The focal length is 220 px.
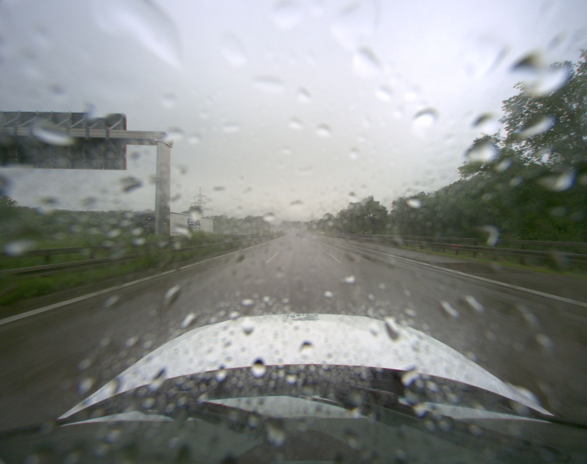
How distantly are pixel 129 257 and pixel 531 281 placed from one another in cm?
1399

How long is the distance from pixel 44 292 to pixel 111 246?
2.85 m

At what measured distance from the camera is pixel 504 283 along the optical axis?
257 inches

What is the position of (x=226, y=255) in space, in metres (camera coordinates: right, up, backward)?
(-5.01, -1.72, -15.39)

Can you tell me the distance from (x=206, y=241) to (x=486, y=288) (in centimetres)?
1559

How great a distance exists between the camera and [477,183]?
25.8 meters

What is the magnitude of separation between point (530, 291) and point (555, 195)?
24.6 m

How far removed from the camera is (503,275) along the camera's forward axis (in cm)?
756

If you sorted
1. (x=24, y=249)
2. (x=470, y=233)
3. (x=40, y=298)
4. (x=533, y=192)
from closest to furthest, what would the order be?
1. (x=40, y=298)
2. (x=24, y=249)
3. (x=533, y=192)
4. (x=470, y=233)

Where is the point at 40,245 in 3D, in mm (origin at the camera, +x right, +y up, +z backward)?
(-7895, -451, -6749)

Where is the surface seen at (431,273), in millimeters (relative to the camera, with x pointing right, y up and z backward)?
(4909, -1551, -8036)

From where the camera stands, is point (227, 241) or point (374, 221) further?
point (374, 221)

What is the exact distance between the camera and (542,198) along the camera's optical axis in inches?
789

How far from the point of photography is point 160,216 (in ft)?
44.9

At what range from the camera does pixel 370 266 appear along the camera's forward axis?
978cm

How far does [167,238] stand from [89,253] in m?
4.98

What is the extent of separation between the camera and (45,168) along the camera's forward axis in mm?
14954

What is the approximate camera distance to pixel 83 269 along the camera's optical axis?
22.8 ft

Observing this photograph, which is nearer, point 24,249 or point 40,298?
point 40,298

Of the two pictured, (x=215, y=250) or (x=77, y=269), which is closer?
(x=77, y=269)

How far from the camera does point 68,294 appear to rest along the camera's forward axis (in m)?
5.92

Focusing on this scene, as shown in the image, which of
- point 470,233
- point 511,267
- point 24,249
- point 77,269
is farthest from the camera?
point 470,233

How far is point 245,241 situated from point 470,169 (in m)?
25.0
